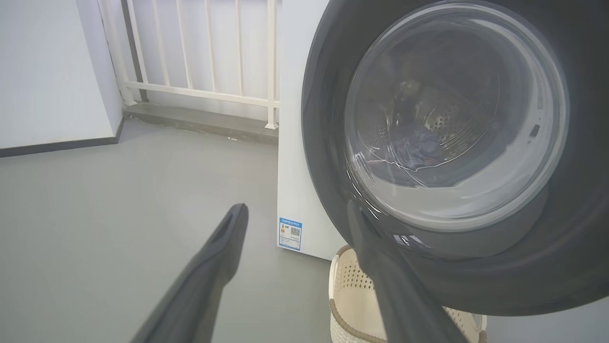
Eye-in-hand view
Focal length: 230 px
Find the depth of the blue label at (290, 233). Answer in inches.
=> 26.3 in
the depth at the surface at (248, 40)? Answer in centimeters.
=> 118.0 cm
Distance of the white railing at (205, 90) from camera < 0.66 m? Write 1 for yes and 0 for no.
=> 0
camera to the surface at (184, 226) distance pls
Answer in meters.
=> 0.789 m
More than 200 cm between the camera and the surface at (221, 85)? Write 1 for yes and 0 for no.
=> 0
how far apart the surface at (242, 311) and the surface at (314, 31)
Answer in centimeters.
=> 62.0 cm
